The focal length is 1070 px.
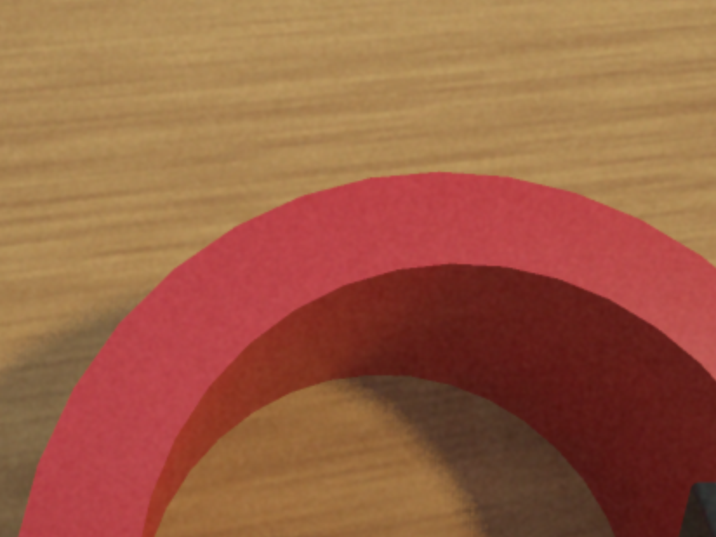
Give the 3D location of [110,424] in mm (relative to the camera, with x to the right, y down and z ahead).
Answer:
(-26, 16, 111)

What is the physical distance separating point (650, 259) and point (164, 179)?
82mm

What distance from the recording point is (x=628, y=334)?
13.2cm

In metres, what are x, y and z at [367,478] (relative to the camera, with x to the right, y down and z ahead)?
(0.001, 0.032, 0.163)

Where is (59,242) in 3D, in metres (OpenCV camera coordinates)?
(-0.047, -0.004, 0.168)

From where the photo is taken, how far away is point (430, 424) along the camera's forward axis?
16.8 centimetres

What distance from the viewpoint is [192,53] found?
18.5 cm

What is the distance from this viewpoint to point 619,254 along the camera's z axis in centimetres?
13.0

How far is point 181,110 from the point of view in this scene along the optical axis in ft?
0.59

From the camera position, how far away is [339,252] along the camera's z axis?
0.404 feet

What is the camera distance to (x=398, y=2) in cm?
19.6

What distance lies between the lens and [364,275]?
0.12m

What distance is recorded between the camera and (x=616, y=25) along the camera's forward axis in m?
0.20

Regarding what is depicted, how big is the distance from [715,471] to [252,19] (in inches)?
4.28
